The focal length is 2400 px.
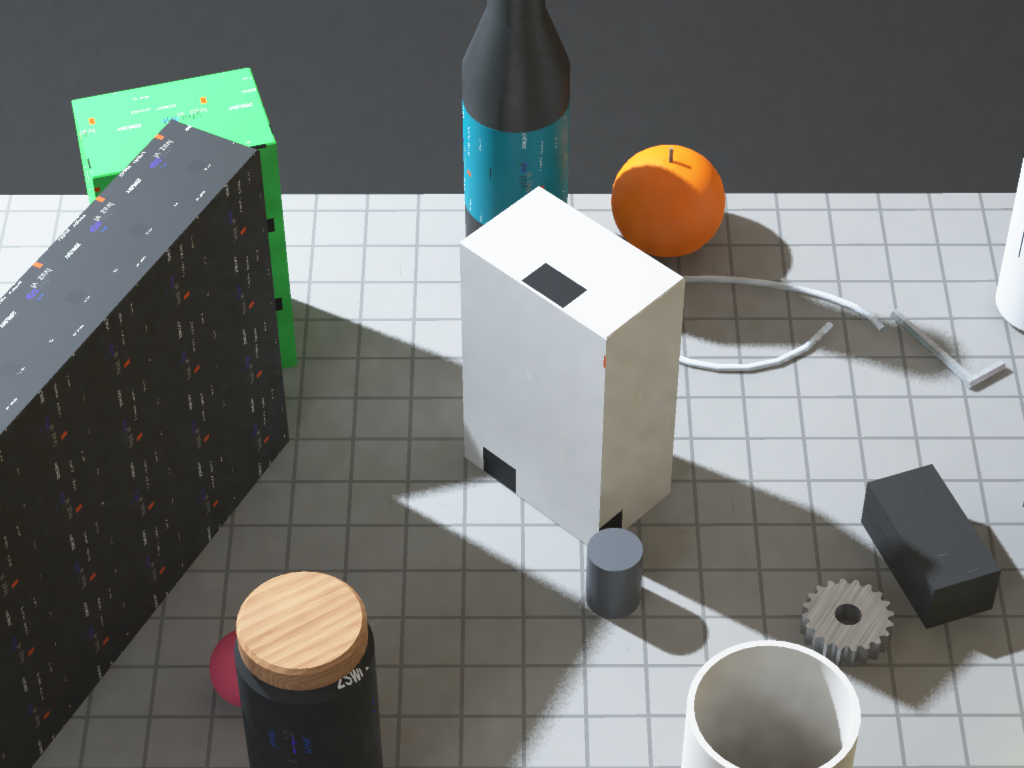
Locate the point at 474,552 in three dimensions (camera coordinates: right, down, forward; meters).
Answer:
(-0.020, 0.089, 1.268)

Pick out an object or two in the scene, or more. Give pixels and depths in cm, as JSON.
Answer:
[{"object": "cylinder", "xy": [614, 573], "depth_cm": 121.0}]

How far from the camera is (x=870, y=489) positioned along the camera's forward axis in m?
1.257

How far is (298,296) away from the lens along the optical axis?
1401 mm

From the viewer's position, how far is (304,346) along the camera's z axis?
4.503 feet

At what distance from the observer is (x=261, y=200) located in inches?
46.82

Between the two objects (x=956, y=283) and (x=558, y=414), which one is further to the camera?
(x=956, y=283)

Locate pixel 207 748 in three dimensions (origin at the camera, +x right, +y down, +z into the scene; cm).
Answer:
(-15.0, 17.9, 118.3)

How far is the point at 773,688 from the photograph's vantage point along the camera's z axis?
1108 millimetres

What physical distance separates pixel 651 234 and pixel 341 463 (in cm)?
23.0

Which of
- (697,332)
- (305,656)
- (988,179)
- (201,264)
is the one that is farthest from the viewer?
(988,179)

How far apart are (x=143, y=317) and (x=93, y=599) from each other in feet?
0.491

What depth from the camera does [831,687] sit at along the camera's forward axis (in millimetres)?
1084

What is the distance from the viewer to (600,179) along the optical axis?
7.919 ft

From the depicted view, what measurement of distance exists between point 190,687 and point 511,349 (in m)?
0.235

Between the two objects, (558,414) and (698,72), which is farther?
(698,72)

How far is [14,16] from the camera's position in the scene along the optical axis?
102.22 inches

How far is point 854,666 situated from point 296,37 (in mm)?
1504
